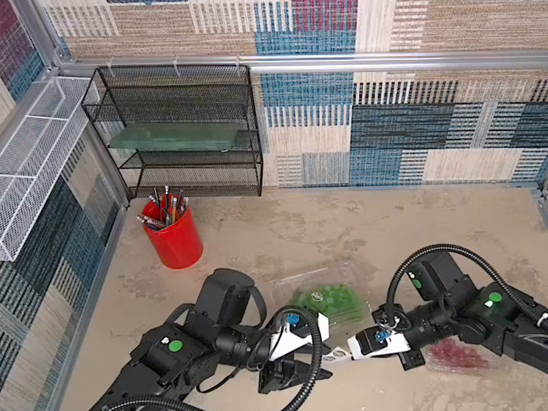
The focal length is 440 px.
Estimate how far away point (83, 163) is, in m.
1.079
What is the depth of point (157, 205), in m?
0.992
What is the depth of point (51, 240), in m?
0.937
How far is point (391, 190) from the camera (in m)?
1.271
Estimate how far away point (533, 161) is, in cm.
122.1
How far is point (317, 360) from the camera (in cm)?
43.3
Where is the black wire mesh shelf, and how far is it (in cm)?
(163, 126), 109.2 cm
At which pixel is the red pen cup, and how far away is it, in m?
(170, 225), 0.972 m
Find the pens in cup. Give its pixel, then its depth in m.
(165, 210), 1.013 m
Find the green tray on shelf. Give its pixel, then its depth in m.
(143, 136), 1.000 m
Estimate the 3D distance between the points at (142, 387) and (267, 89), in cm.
74.9
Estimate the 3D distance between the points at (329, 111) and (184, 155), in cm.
40.1
